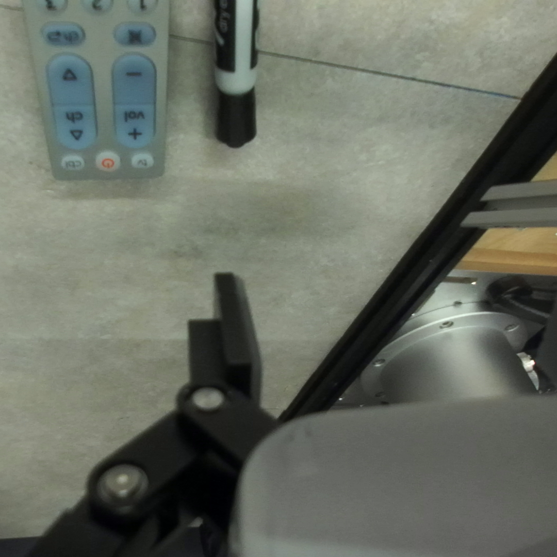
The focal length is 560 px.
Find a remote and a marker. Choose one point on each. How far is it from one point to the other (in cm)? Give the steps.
Remote: at (107, 114), depth ~ 21.0 cm
Marker: at (235, 78), depth ~ 21.1 cm
Offset across the image ~ 5.1 cm
Depth offset = 21.1 - 21.0 = 0.1 cm
Distance = sqrt(offset across the image**2 + depth offset**2) = sqrt(5.1**2 + 0.1**2) = 5.1 cm
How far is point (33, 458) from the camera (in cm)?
48.6
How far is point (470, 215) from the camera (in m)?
0.289
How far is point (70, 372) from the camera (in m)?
0.387
